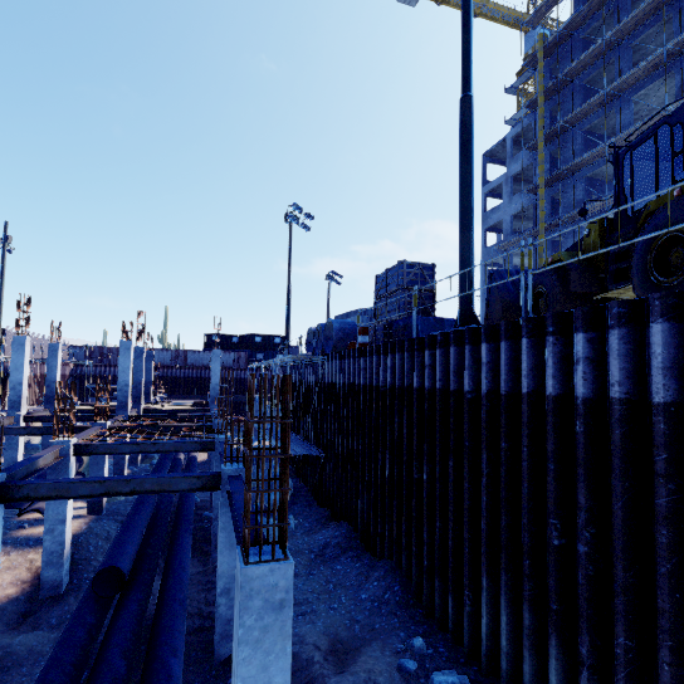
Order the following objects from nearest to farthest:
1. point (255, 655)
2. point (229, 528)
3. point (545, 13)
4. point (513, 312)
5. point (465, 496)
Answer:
point (255, 655) < point (465, 496) < point (229, 528) < point (513, 312) < point (545, 13)

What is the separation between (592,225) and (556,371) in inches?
227

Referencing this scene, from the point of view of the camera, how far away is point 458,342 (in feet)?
27.5

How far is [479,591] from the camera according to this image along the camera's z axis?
7426 mm

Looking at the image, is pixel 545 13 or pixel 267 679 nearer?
pixel 267 679

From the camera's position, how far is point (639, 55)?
32417mm

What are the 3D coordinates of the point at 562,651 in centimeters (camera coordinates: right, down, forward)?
(311, 439, 563)

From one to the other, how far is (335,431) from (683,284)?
1167cm

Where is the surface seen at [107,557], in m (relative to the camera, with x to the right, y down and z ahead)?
(-5.53, 5.11, 9.17)

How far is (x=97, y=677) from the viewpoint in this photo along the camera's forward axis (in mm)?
6298

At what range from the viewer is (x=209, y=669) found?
8.68 metres

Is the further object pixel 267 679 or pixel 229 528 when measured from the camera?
pixel 229 528

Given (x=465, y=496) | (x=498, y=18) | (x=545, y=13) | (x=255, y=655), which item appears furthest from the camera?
(x=498, y=18)

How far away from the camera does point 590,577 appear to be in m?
5.29

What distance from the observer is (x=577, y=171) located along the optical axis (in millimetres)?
34026

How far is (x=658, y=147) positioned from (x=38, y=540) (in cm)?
2126

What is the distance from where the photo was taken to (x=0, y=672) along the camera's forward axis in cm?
888

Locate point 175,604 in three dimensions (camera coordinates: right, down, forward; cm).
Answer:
(-362, 571, 844)

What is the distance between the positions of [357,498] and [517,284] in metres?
8.83

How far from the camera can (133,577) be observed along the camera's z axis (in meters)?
9.49

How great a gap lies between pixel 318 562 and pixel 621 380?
10.3 meters

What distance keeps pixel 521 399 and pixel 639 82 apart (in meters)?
34.9

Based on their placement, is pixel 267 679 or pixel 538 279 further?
pixel 538 279
